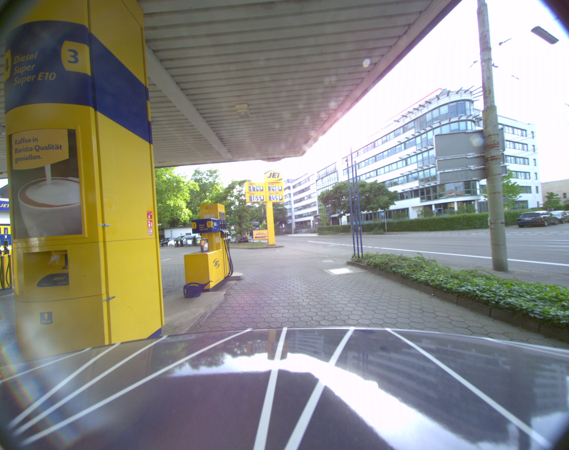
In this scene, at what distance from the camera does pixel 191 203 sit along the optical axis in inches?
2555

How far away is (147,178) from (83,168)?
80cm

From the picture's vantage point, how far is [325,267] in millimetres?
8798

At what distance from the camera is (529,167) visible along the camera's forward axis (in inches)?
1735

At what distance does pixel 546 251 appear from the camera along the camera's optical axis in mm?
9259

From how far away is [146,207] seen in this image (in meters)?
2.65

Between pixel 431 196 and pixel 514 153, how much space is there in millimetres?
21558

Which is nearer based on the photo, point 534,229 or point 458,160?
point 458,160

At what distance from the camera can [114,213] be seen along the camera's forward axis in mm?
2176

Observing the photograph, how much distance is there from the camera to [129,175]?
94.8 inches

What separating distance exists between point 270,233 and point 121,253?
61.1 feet

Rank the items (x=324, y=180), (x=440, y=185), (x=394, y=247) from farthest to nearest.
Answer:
1. (x=324, y=180)
2. (x=394, y=247)
3. (x=440, y=185)

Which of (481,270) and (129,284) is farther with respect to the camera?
(481,270)

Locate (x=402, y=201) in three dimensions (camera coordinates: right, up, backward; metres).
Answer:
(22.57, 4.87, -38.44)

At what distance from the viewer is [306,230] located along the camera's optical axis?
2477 inches

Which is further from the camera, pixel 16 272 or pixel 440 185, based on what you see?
pixel 440 185

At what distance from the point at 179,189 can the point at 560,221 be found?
53.4 m

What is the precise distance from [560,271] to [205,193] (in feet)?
204

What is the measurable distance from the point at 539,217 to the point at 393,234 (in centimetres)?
1331

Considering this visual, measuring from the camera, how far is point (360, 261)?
8.01 meters

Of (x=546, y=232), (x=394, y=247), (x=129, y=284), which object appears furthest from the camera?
(x=546, y=232)

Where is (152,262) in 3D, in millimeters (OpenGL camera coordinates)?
(-1795, -466, -2691)

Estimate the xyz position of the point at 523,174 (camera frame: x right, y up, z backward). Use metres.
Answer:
(51.46, 11.34, -43.15)
